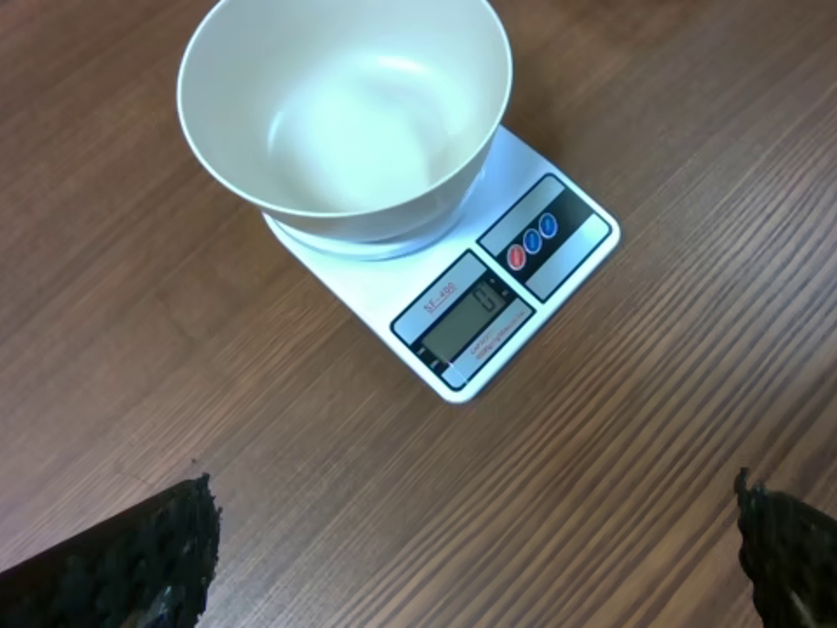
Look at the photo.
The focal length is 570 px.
Operator: What is the depth gap between the gripper fingertips and the white scale at (457, 286), along the approach direction only?
Robot: around 9.2 inches
Operator: Move the end effector until it points at the white bowl at (344, 93) — how far in each direction, sideways and vertical?
Robot: 3.5 inches left, then 1.7 inches up
Operator: Would you say the white scale at (457, 286) is left or right of the gripper?
Robot: left
Operator: Report the distance the white bowl at (344, 93) lies ahead of the fingertips along the gripper's heading.
Robot: around 11.8 inches
